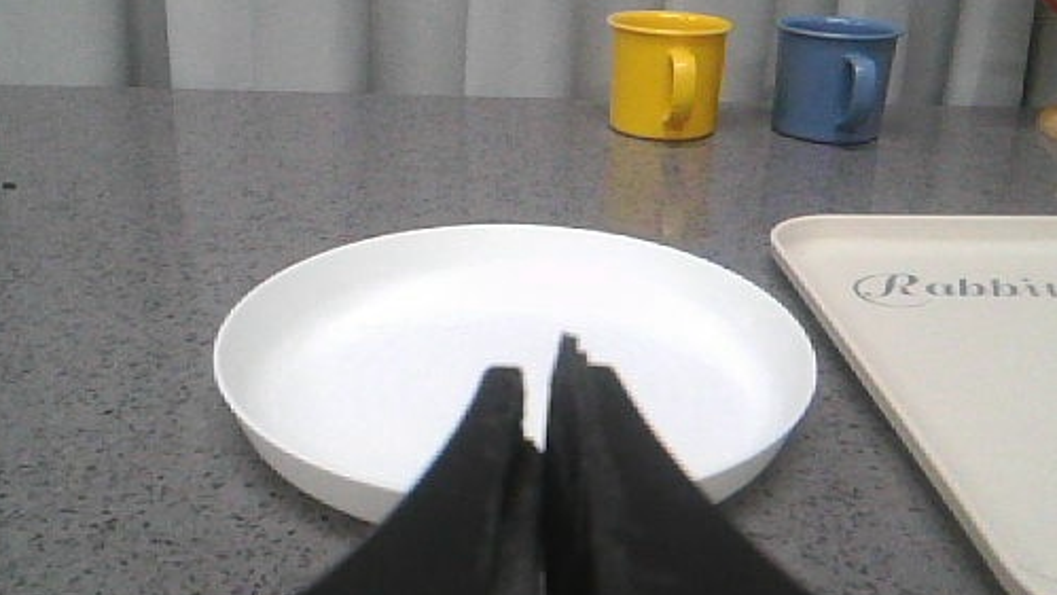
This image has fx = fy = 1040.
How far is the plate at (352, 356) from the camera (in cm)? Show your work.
Real span ≈ 17.9 cm
Edge pixels: (219, 385), (811, 348)
Span in the image = √((811 − 219)² + (385 − 348)²) = 593 px
Distance = focal length × real span ÷ span in the image = 1040 × 17.9 ÷ 593 = 31.4 cm
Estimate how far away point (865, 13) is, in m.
0.720
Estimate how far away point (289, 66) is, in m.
0.700
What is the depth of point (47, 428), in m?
0.302
